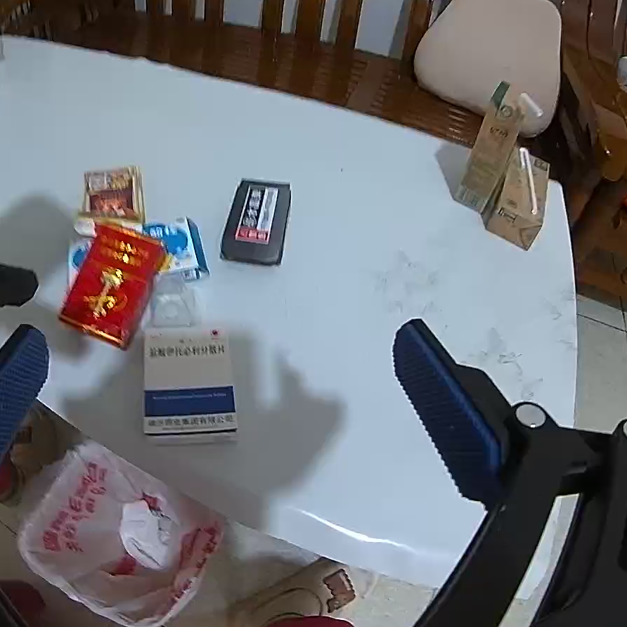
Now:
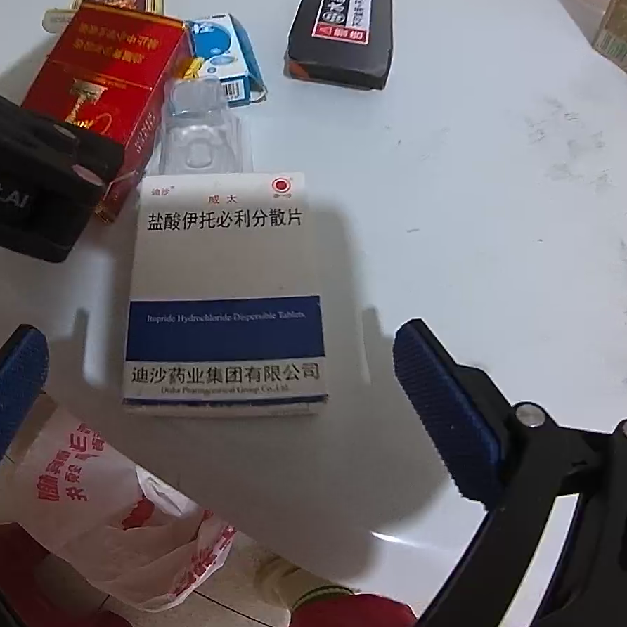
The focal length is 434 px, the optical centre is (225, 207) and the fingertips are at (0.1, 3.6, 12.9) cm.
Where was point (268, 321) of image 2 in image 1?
[208, 398]
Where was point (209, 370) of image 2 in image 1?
[183, 419]
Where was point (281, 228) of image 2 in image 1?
[215, 355]
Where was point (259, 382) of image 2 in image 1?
[206, 423]
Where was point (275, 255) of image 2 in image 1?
[212, 369]
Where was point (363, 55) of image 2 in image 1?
[265, 249]
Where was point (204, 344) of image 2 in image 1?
[179, 408]
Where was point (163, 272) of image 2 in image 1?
[158, 376]
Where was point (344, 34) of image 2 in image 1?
[255, 236]
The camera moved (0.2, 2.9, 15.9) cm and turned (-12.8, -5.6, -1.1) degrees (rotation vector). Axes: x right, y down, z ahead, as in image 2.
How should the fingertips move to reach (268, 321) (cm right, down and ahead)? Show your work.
Same point in image 1: (208, 398)
Lens distortion: too large to triangulate
Depth ≈ 12.6 cm
Right of the camera = (x − centre x) × depth ÷ focal length = (268 − 225) × 12.6 ÷ 434 = 1.2 cm
Down from the camera = (y − centre y) × depth ÷ focal length = (321 − 207) × 12.6 ÷ 434 = 3.3 cm
From the fingertips = (right, down, depth) − fingertips = (1.2, 3.3, 12.6) − (0.1, 3.6, 12.9) = (1.1, -0.3, -0.3) cm
Between the fingers? yes
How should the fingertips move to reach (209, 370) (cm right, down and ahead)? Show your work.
Same point in image 1: (183, 419)
Lens distortion: too large to triangulate
Depth ≈ 11.9 cm
Right of the camera ≈ -0.5 cm
Down from the camera ≈ 4.7 cm
From the fingertips = (right, down, depth) − fingertips = (-0.5, 4.7, 11.9) − (0.1, 3.6, 12.9) = (-0.6, 1.1, -1.0) cm
Between the fingers? yes
